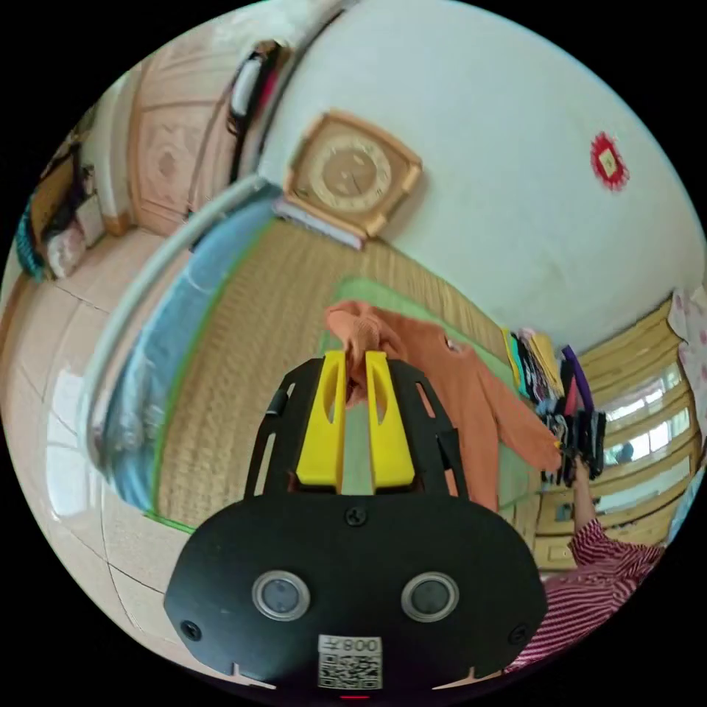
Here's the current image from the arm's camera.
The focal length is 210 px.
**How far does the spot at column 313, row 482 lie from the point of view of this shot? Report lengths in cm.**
6.2cm

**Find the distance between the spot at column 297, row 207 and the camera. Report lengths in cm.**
44.8cm

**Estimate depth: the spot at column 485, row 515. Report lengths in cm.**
4.4cm

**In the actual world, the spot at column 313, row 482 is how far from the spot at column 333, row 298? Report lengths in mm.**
407mm

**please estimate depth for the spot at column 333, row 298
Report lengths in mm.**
429mm

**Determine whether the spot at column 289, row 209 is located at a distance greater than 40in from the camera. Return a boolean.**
false

